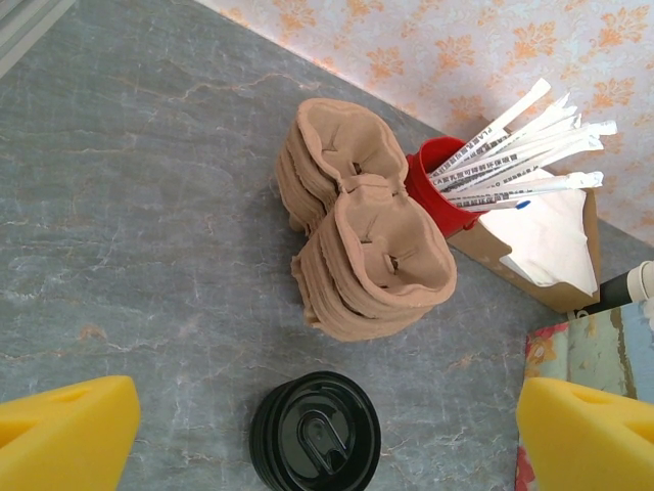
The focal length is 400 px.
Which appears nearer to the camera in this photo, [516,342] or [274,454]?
[274,454]

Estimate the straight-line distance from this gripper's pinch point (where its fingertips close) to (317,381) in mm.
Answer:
224

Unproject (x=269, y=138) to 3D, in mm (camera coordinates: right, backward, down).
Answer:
(-62, -473, -127)

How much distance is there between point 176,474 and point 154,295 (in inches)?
5.62

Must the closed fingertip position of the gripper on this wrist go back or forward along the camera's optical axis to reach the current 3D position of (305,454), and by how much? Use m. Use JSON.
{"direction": "forward", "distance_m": 0.209}

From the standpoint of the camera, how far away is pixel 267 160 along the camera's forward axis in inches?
18.09

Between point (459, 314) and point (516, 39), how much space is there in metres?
0.36

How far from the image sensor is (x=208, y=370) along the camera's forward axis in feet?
1.12

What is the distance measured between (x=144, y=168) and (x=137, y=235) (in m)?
0.07

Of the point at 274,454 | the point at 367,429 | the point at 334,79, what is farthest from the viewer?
the point at 334,79

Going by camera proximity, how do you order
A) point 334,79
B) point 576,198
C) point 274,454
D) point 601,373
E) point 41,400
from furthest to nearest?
point 576,198 → point 334,79 → point 601,373 → point 274,454 → point 41,400

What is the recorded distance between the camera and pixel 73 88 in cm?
39.7

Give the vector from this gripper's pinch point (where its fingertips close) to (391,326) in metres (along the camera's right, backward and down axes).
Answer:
(0.058, -0.244, 0.033)

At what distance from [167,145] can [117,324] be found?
0.19 meters

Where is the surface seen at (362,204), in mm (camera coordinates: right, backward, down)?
(33, -335, -35)

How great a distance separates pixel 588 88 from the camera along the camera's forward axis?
54.5 centimetres

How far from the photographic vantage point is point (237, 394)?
344 mm

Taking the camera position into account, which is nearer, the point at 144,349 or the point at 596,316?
the point at 144,349

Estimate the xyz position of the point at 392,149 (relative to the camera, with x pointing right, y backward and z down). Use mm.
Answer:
(69, -391, -94)

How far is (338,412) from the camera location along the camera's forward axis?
326 mm

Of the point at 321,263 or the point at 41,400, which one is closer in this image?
the point at 41,400

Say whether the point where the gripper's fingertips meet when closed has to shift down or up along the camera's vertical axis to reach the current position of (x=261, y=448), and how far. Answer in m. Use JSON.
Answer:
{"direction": "down", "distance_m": 0.112}

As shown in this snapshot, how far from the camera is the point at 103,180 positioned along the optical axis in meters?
0.37

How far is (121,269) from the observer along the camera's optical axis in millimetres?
346

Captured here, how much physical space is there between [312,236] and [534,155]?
0.23 metres

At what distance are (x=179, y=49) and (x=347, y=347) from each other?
39.4 cm

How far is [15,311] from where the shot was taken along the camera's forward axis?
11.93 inches
